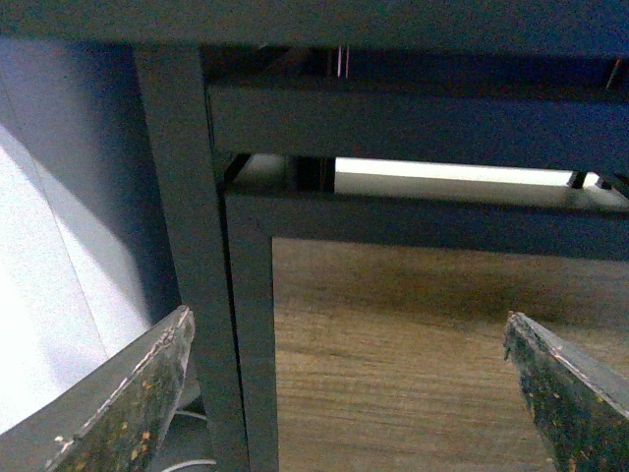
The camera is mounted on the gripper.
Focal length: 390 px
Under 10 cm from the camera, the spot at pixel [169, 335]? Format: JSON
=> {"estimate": true}
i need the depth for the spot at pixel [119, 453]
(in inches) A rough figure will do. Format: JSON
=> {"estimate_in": 3}
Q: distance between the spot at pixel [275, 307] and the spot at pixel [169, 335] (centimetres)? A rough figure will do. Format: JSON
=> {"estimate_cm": 20}
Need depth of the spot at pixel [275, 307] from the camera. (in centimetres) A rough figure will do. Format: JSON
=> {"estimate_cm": 28}
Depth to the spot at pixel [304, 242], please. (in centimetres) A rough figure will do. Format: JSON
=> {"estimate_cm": 25}
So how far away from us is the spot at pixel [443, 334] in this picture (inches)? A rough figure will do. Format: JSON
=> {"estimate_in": 11}
